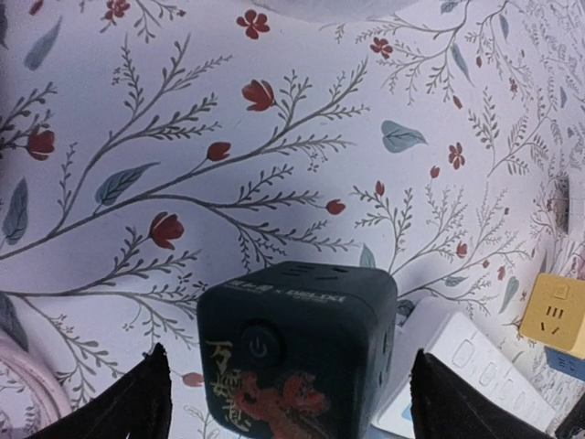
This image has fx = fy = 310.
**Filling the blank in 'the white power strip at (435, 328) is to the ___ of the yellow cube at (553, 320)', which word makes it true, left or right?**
left

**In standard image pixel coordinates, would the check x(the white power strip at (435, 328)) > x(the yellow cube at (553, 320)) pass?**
no

